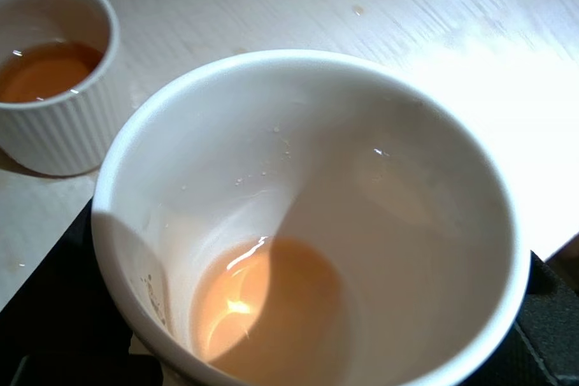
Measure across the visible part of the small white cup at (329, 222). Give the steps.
True span ≈ 8.8 cm
Endpoints: (91, 219), (518, 225)
Span in pixels = √((518 - 91)² + (225 - 219)²) = 427 px
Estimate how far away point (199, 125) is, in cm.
11.6
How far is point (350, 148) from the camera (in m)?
0.129
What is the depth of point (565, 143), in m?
0.379
